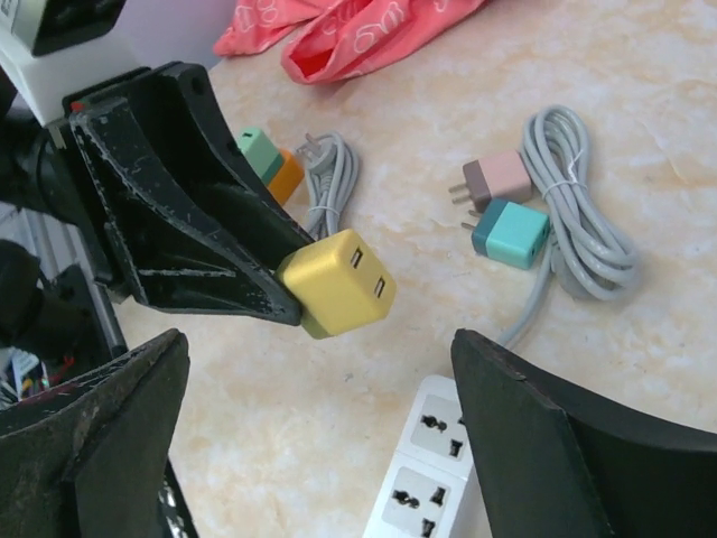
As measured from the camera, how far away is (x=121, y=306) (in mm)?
516

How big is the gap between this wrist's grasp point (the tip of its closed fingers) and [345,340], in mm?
253

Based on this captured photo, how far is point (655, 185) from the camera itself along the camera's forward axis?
0.37m

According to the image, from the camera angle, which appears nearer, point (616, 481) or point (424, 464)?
point (616, 481)

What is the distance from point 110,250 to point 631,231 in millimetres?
343

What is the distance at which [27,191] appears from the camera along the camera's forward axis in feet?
0.77

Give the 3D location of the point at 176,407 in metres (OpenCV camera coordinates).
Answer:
(-0.052, 0.039, 0.134)

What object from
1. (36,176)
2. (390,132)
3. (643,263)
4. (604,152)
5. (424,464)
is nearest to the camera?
(36,176)

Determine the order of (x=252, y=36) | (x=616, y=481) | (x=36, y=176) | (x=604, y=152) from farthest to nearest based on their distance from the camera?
(x=252, y=36)
(x=604, y=152)
(x=36, y=176)
(x=616, y=481)

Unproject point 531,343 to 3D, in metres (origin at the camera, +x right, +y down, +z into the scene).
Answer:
(0.121, 0.053, 0.346)

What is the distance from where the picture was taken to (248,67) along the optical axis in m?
0.65

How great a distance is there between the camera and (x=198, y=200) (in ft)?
0.79

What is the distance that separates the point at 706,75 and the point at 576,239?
207 mm

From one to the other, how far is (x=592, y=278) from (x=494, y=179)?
0.11 m

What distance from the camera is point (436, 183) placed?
442 mm

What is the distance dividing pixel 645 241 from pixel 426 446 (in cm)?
21.3

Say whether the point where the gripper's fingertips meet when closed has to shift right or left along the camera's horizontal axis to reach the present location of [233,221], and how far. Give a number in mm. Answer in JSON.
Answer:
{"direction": "left", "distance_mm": 51}

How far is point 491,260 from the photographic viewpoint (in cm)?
38.6

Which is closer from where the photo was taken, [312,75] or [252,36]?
[312,75]

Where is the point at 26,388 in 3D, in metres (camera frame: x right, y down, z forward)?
(-0.354, 0.127, 0.495)

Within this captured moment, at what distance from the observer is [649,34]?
43.9 centimetres

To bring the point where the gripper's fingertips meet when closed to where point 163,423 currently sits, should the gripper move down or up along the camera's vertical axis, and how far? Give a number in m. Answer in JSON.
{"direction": "down", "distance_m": 0.018}

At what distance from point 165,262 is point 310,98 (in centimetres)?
39.7

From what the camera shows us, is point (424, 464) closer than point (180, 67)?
No

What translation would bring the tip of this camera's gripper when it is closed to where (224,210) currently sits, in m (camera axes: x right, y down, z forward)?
(-0.055, -0.050, 0.088)

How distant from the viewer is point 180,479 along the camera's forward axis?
1.280ft

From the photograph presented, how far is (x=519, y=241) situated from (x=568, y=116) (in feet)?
0.40
